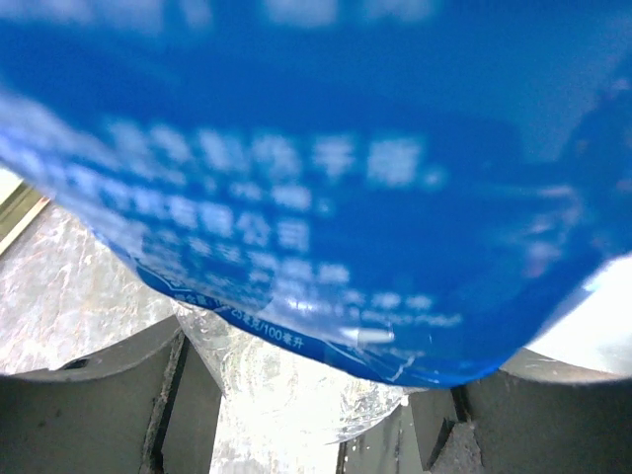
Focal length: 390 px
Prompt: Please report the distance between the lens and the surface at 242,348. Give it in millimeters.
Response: Close to 73 millimeters.

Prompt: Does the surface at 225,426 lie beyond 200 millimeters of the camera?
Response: Yes

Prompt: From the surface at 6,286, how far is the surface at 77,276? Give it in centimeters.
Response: Best guess: 7.7 centimeters.

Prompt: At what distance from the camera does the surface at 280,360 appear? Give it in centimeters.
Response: Close to 7.6 centimeters.

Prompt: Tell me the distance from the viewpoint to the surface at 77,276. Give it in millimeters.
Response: The camera is 477 millimeters from the surface at 77,276.

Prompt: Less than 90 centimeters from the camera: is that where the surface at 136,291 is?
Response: Yes

